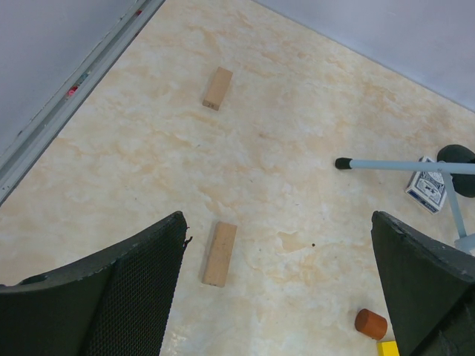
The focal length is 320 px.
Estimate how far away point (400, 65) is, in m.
0.72
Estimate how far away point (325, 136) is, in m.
0.54
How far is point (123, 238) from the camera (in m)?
0.37
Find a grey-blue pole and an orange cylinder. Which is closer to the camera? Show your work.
Grey-blue pole: pixel (344, 163), depth ≈ 51.9 cm
Orange cylinder: pixel (371, 322), depth ≈ 39.4 cm
Depths: 39.4 < 51.9
Closer: orange cylinder
